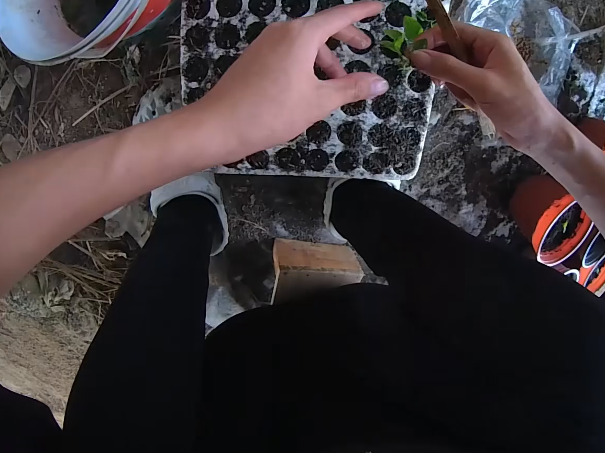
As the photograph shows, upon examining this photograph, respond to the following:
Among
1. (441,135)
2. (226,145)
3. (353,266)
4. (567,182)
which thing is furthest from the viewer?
(353,266)

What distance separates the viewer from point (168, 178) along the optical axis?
0.584 ft

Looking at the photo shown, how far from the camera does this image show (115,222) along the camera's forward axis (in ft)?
1.64

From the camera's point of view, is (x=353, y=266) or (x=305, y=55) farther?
(x=353, y=266)

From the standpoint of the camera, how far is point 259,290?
2.191 feet

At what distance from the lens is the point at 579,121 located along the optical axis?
483 mm

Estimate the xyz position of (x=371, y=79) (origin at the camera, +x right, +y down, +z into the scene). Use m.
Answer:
(0.049, -0.112, 0.224)

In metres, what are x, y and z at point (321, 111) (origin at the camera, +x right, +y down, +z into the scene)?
(0.011, -0.075, 0.202)

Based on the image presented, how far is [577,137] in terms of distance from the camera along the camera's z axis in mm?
187

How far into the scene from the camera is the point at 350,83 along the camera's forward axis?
0.21m

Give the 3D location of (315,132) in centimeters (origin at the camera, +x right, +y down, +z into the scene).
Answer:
(1.3, -10.4, 34.7)

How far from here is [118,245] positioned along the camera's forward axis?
52.8cm

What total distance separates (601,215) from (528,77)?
0.515 ft

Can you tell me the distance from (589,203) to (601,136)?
1.803 ft

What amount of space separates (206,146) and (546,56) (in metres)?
0.56

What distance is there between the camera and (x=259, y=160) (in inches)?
14.49

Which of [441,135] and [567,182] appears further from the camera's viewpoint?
[441,135]

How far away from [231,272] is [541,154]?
54.4 centimetres

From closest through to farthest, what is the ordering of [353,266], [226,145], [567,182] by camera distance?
[226,145] → [567,182] → [353,266]

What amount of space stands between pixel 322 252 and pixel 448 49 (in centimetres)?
43.0

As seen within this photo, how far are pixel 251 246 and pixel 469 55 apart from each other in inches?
19.00

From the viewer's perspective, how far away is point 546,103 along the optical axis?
0.616 ft
